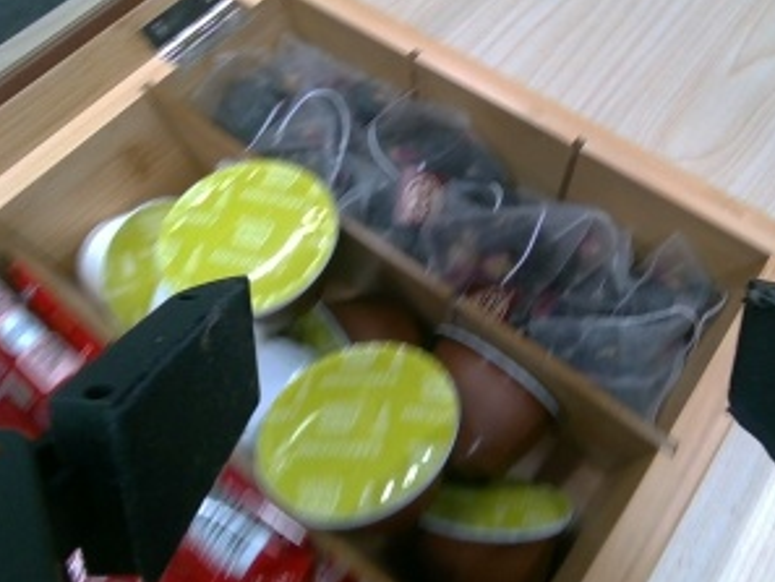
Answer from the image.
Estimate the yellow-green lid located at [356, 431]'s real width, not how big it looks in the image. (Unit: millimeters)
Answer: Roughly 54 millimeters.
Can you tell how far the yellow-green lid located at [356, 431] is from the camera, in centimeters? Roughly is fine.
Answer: Roughly 15 centimeters.
